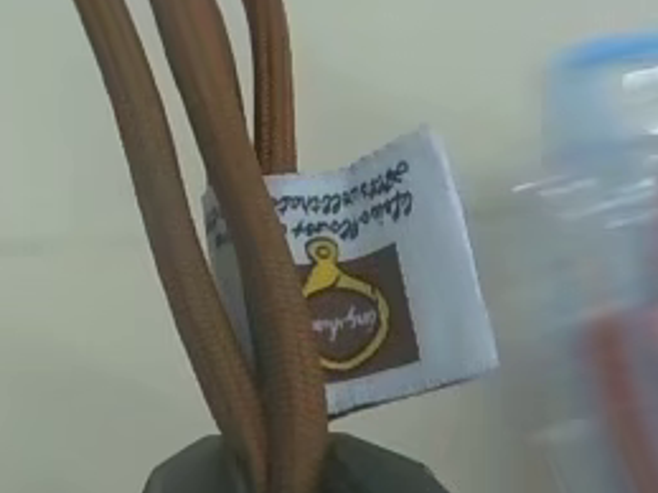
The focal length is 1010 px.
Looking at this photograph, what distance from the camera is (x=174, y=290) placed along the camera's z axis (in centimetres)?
9.7

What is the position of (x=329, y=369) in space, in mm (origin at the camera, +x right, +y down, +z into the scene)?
(0, 12, 99)

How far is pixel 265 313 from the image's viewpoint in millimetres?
93

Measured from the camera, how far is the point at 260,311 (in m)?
0.093

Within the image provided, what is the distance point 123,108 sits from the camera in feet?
0.340

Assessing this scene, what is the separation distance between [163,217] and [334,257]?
18 mm

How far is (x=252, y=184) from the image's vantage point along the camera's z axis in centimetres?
10.1

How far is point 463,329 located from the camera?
99mm

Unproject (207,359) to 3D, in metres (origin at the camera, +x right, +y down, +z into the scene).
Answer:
(-0.011, 0.010, 0.092)

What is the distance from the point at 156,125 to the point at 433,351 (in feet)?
0.119

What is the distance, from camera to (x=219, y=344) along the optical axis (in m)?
0.093

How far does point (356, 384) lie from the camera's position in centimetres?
9.8

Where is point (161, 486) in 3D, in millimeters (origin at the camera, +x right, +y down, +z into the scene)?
(-13, 19, 75)

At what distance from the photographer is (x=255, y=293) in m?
0.094

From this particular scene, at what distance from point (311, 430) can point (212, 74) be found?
0.128 feet
